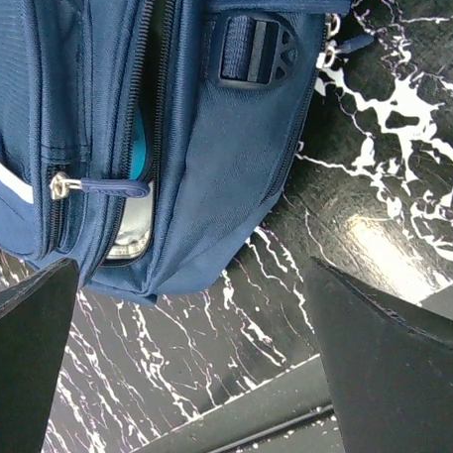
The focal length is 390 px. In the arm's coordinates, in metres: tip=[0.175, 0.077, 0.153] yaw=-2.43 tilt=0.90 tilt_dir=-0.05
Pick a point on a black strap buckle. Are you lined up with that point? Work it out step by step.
Black strap buckle: pixel (257, 50)
Where the gripper would land if lowered vertically: (343, 199)
Error right in the image ≈ -0.010 m
Error up in the image ≈ 0.083 m
Image right, in the arm's axes = (cos(yaw), sin(yaw)) = (cos(-2.43), sin(-2.43)) = (-0.757, -0.653)
Image up, in the arm's axes = (-sin(yaw), cos(yaw)) = (0.653, -0.757)
Move = error right · image right + error up · image up = -0.010 · (-0.757, -0.653) + 0.083 · (0.653, -0.757) = (0.062, -0.056) m
New position = tip + move = (0.175, 0.077) + (0.062, -0.056) = (0.237, 0.021) m
Distance to move = √(0.062² + (-0.056)²) = 0.084 m
Lined up (within 0.02 m)? 0.084 ≥ 0.02, so no
